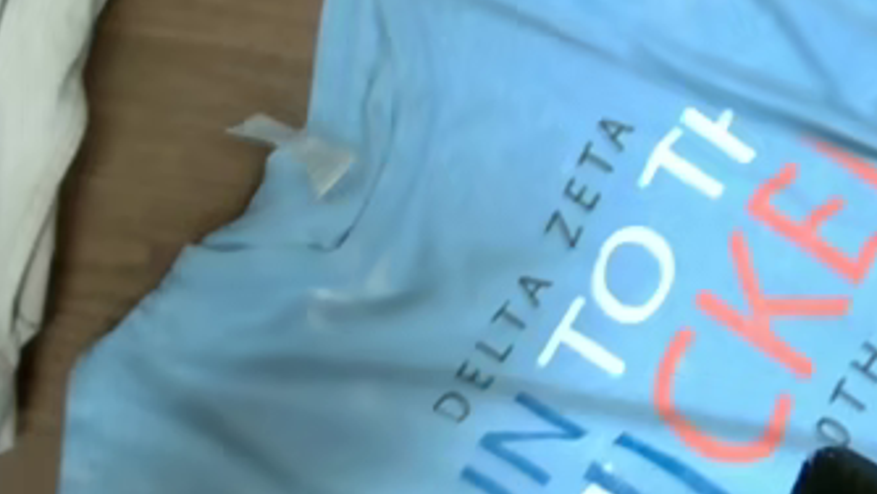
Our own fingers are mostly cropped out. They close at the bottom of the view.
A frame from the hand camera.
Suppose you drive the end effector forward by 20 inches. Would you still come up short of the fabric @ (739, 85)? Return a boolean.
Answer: false
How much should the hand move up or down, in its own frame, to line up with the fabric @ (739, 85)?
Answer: down by 2.1 inches
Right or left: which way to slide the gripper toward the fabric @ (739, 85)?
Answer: right
